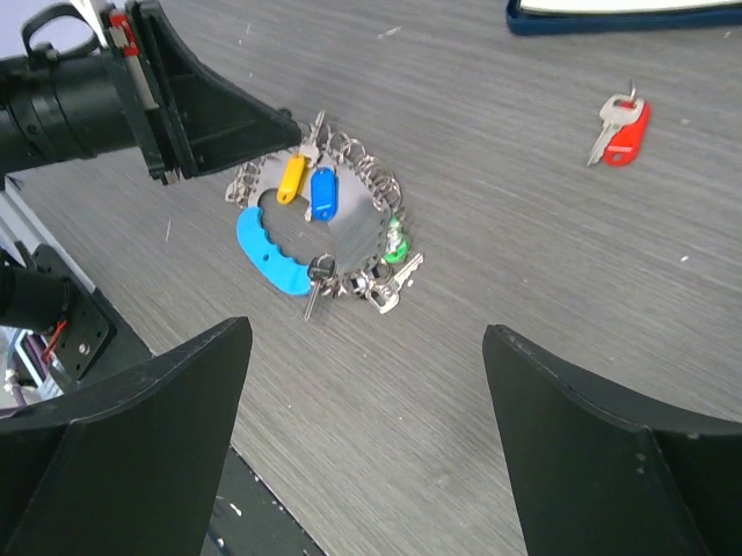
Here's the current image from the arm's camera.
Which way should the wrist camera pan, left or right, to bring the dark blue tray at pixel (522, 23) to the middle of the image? Right.
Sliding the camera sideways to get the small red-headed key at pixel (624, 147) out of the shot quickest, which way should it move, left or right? Left.
